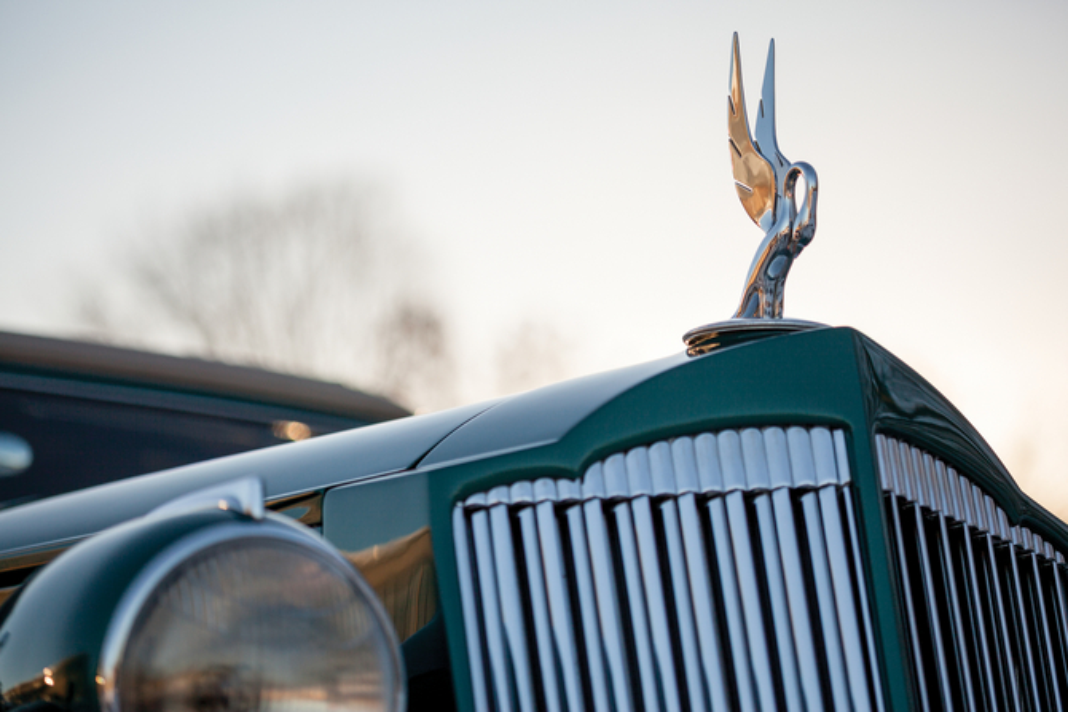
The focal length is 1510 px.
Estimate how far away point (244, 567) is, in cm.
61.8
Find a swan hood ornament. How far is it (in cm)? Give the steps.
Position in the image: (765, 211)
Opposite edges: (759, 335), (772, 42)
Apparent span = sqrt((772 - 759)^2 + (335 - 42)^2) = 293 px
True span ≈ 17.5 cm
Depth = focal length * true span / apparent span = 1510 * 17.5 / 293 = 90.2 cm
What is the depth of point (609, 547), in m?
0.75
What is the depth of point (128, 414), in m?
1.16
